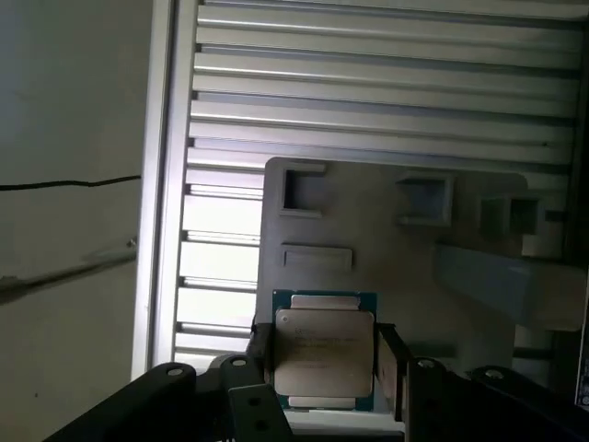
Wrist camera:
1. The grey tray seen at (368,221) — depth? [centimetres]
29.9 centimetres.
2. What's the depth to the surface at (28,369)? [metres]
1.164 metres.
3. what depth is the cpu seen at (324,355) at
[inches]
6.1 inches.
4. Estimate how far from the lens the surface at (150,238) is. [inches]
12.1 inches.
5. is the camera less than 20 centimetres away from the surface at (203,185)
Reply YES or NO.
NO.
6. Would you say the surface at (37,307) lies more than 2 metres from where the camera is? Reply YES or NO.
NO.
